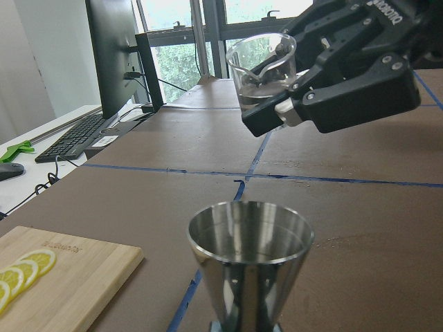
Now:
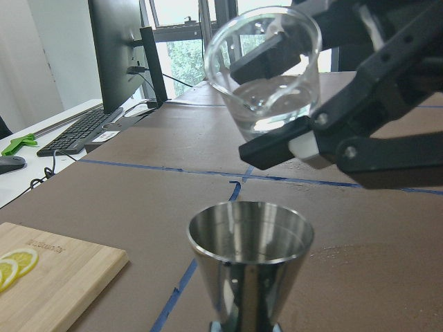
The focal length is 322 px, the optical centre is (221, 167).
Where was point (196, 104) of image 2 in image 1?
[193, 107]
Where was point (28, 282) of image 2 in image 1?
[49, 280]
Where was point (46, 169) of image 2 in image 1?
[49, 174]
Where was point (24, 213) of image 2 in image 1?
[34, 217]
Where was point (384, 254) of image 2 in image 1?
[384, 242]
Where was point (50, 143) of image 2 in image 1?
[48, 149]
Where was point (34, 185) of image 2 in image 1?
[39, 190]
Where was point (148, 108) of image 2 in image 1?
[143, 113]
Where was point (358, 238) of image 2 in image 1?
[359, 228]
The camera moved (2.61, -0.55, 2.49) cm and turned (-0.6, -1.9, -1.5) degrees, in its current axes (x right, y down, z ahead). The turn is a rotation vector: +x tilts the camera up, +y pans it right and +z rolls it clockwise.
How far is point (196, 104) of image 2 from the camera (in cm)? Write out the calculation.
Match in image 1: (193, 107)
Lens distortion: small
Without the rotation = (193, 107) rotated by (0.6, 1.9, 1.5) degrees = (205, 103)
Parallax in x = 205 - 196 = 9 px, too small to triangulate
Depth by eye ≈ 102.6 cm
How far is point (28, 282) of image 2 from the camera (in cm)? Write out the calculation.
Match in image 1: (49, 280)
Lens distortion: small
Without the rotation = (49, 280) rotated by (0.6, 1.9, 1.5) degrees = (60, 270)
Parallax in x = 60 - 28 = 32 px
Pixels from centre = 60 - 221 = -161 px
Depth = (focal length × move right - pixels from centre × move ahead) / parallax = (322 × 2.61 - (-161) × 2.49) / 32 = (840.42 - (-400.89)) / 32 = 1241.31 / 32 = 38.8 cm
